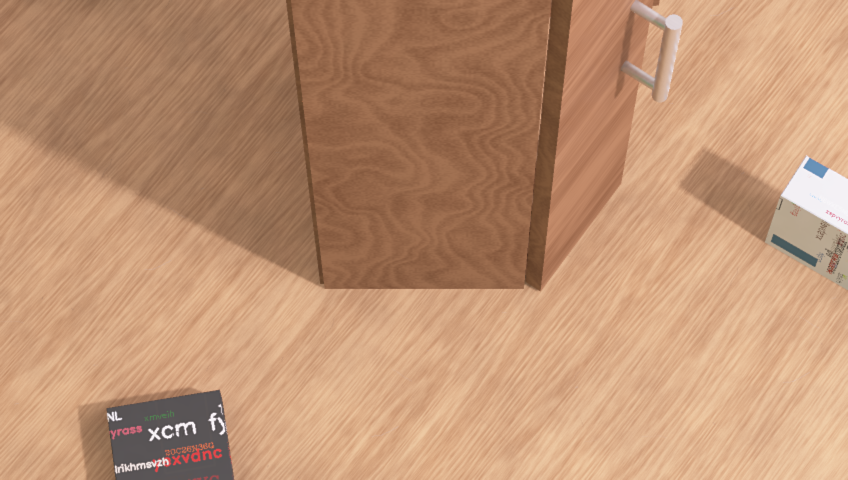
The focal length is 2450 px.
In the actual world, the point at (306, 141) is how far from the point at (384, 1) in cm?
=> 21 centimetres.
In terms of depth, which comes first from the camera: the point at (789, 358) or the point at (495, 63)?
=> The point at (495, 63).
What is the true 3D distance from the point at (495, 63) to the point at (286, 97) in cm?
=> 45 centimetres.
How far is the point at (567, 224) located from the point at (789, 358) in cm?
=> 20 centimetres.
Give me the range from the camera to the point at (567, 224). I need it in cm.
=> 180 centimetres.
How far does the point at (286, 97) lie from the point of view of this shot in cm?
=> 193 centimetres.
